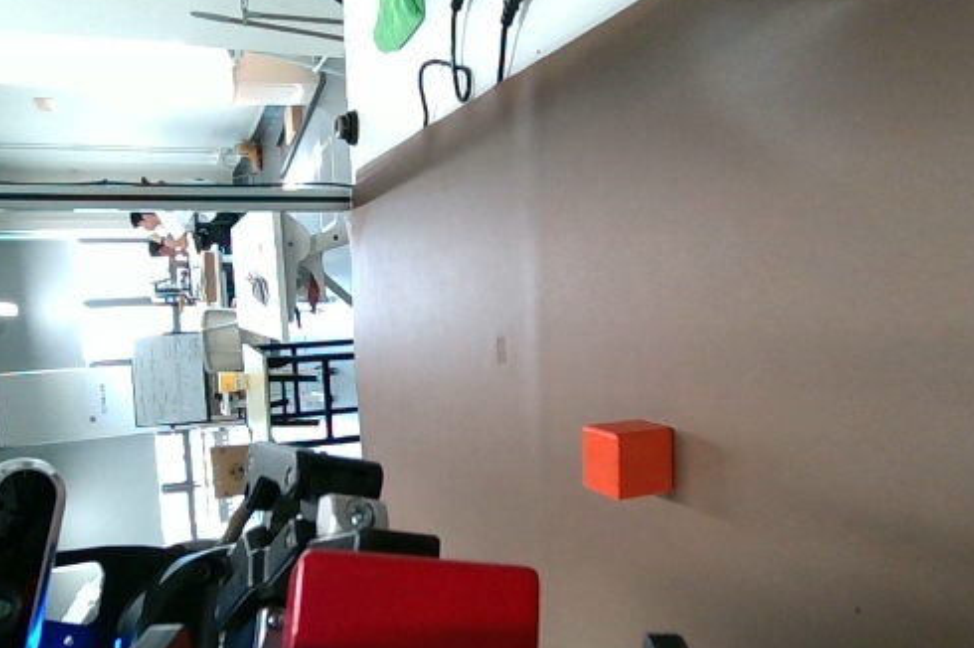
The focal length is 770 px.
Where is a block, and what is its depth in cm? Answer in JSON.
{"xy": [627, 456], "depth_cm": 55.8}
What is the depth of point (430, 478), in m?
1.12
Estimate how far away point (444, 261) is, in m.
1.01
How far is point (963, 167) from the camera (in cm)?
35.3
